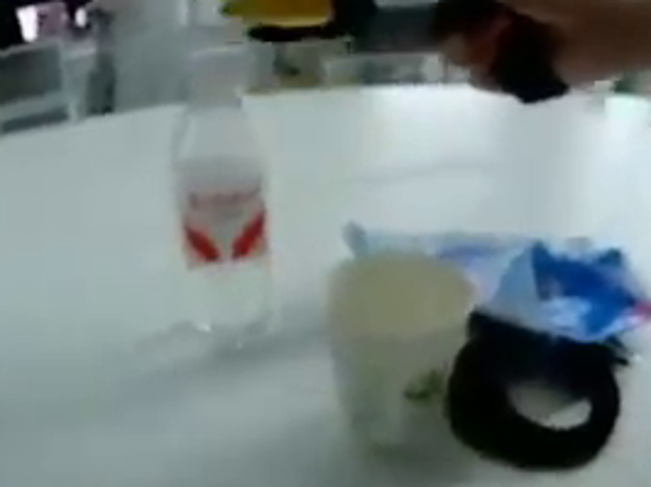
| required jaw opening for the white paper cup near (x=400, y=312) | 5 cm |
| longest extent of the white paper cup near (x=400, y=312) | 10 cm |
